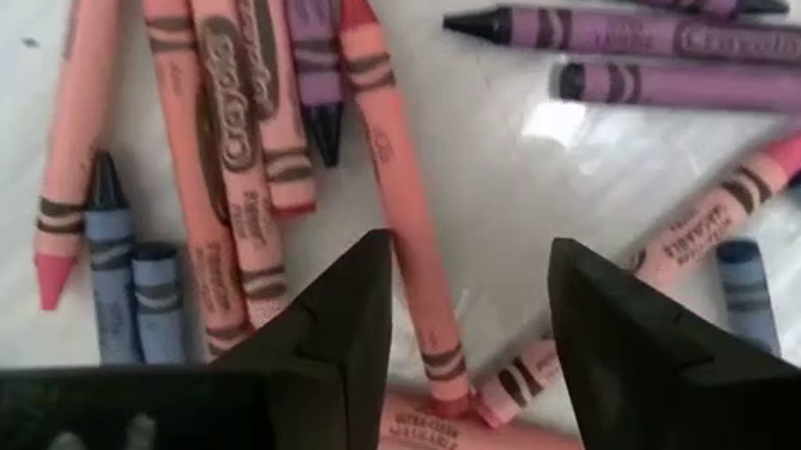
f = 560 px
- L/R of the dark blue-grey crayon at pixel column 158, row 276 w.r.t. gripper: Left
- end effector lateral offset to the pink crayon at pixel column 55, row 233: 7.8cm to the left
